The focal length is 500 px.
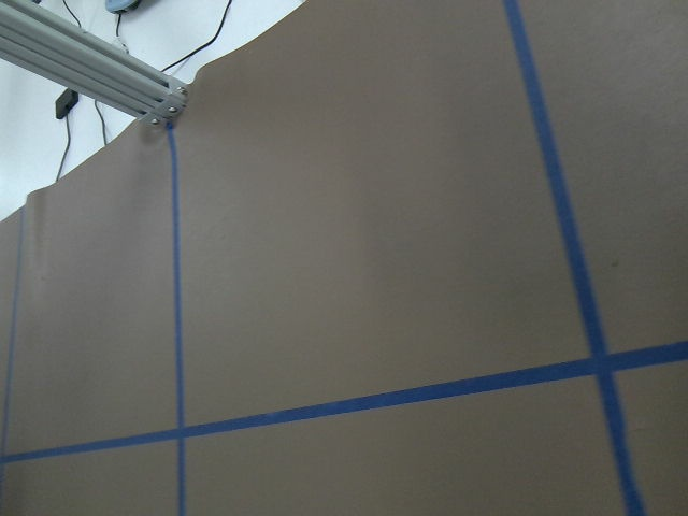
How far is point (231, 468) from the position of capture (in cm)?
45.5

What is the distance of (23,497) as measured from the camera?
657 mm

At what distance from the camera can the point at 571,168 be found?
33.1 centimetres

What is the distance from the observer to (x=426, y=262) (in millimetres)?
380

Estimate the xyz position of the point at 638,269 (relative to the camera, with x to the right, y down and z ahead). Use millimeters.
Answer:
(177, 8, 298)

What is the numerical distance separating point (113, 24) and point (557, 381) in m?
0.996

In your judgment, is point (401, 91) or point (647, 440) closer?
point (647, 440)

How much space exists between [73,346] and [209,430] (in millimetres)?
288

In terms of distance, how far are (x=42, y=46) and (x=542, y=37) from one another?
0.458 metres

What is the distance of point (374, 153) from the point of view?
0.426 meters

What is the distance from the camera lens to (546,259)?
1.081 feet

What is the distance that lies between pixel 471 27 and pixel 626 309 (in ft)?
0.797

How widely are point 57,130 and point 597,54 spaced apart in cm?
105.3

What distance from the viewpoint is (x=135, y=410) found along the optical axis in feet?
1.813

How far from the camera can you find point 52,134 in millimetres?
1047

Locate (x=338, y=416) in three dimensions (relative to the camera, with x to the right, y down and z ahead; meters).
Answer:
(-0.005, 0.129, 0.400)

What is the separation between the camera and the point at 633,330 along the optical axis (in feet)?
0.964

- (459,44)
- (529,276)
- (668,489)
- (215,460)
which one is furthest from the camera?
(215,460)

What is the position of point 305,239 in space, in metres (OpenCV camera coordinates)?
(-0.035, -0.016, 0.454)

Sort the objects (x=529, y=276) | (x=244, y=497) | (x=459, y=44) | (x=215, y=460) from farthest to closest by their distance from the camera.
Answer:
1. (x=215, y=460)
2. (x=244, y=497)
3. (x=459, y=44)
4. (x=529, y=276)

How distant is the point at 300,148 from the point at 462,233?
191 mm

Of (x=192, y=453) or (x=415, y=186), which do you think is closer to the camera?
(x=415, y=186)
